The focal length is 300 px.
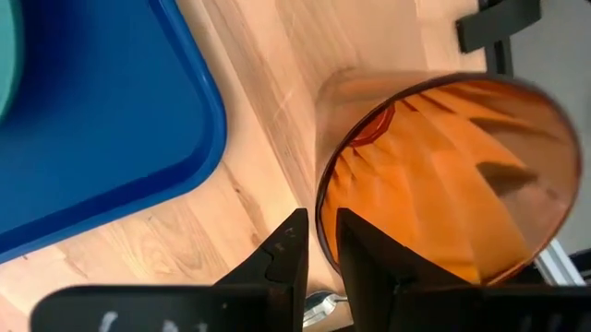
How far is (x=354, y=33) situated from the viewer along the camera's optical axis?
21.4 centimetres

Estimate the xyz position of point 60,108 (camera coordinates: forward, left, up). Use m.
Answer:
(0.232, 0.186, 0.047)

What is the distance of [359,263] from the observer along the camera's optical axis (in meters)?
0.080

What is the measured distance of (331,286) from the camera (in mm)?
314

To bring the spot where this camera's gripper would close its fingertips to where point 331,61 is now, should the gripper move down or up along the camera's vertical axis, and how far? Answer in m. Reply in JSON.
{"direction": "up", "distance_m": 0.099}

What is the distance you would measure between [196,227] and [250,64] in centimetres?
15.8

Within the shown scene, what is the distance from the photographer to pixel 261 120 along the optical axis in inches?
9.43

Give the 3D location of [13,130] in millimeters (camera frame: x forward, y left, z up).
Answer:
(239, 230, 31)

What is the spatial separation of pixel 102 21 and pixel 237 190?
0.525 ft

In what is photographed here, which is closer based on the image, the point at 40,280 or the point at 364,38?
the point at 364,38

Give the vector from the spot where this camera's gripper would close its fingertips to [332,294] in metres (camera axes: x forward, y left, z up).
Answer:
(0.206, -0.027, -0.115)

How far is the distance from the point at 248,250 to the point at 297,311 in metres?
0.237

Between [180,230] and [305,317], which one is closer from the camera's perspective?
[180,230]

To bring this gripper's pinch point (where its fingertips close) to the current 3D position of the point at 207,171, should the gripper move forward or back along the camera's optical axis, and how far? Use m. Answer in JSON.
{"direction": "forward", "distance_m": 0.126}

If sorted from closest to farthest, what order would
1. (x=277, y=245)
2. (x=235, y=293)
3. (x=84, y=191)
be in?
(x=235, y=293)
(x=277, y=245)
(x=84, y=191)

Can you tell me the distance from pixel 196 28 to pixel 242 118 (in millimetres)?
72

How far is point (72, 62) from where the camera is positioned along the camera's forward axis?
21.8 cm

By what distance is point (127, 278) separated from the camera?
1.008 feet

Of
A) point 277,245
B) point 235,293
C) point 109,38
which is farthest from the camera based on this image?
point 109,38

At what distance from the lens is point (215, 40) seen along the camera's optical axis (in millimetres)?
214

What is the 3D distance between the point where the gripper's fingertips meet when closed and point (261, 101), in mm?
148

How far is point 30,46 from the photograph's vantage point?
0.701 ft

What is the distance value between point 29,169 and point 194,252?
0.158 meters

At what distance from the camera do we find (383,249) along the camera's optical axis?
0.233 ft

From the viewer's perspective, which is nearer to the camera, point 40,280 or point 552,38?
point 552,38

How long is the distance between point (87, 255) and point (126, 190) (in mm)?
97

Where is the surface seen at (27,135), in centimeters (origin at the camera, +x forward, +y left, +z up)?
(24.1, 22.0, 2.7)
